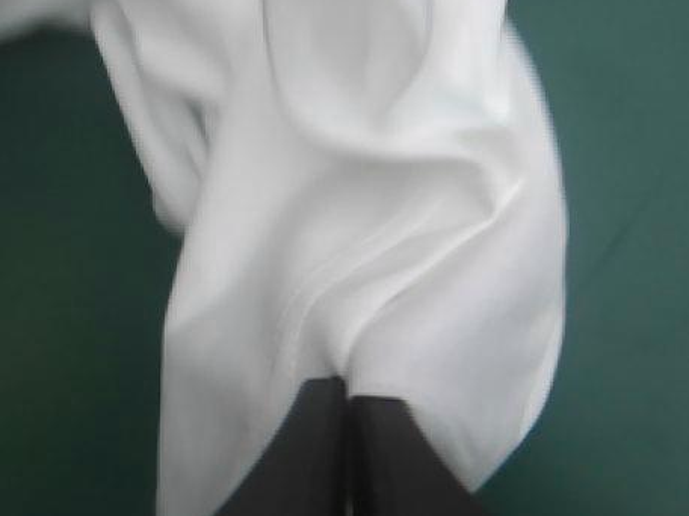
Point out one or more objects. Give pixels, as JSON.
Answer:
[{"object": "T-shirt", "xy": [351, 213]}]

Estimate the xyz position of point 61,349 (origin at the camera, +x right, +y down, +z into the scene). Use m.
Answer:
(-0.083, 0.027, 0.219)

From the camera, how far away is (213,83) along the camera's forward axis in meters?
0.19

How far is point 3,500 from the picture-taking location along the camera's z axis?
21.6cm

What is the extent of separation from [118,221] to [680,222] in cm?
15.4

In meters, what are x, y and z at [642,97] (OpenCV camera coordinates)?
(0.077, -0.042, 0.195)

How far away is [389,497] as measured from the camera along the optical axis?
8.4 cm

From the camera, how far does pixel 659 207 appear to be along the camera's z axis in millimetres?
190

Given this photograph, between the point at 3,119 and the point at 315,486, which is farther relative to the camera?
the point at 3,119

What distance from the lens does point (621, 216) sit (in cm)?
19.1

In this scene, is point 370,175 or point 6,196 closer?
point 370,175

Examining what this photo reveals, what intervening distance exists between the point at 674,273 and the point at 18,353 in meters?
0.18

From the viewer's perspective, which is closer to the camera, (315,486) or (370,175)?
(315,486)

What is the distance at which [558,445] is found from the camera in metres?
0.19

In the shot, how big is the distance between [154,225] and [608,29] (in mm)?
137

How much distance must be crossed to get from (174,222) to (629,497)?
0.14 m

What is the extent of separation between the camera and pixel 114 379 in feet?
0.70

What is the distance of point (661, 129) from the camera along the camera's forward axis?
19.3cm
